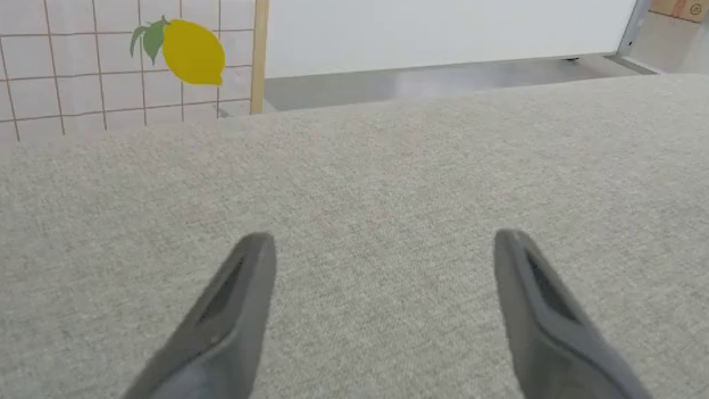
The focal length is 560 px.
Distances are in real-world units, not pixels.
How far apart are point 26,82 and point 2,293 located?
0.590m

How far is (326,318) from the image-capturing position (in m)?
0.149

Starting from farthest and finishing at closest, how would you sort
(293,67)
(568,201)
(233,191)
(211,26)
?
(293,67)
(211,26)
(568,201)
(233,191)

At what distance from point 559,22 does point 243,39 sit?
86.0cm

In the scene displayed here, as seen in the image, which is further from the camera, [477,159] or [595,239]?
[477,159]

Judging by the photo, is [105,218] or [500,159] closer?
[105,218]

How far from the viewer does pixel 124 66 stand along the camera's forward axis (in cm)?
67.9

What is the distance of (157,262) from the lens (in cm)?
16.1

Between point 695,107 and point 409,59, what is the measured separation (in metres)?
0.748

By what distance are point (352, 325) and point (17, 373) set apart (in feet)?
0.261

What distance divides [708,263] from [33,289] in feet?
0.759

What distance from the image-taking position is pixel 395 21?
104.4 centimetres

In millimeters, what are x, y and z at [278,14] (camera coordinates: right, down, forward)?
(-125, -306, 911)

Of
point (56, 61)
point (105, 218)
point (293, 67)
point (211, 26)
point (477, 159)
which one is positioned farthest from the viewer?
point (293, 67)

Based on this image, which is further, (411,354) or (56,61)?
(56,61)

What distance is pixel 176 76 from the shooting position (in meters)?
0.721

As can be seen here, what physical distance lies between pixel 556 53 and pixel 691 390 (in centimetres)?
133.9

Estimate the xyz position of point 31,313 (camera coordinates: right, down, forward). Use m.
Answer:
(-0.081, 0.028, 0.137)

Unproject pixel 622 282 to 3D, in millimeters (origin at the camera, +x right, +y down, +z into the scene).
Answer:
(93, 29, 190)

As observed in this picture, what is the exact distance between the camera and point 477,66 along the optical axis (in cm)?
123.6

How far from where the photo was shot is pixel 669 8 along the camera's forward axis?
240.3 cm

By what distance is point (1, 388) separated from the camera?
117mm

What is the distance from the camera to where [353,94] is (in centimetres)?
110.1
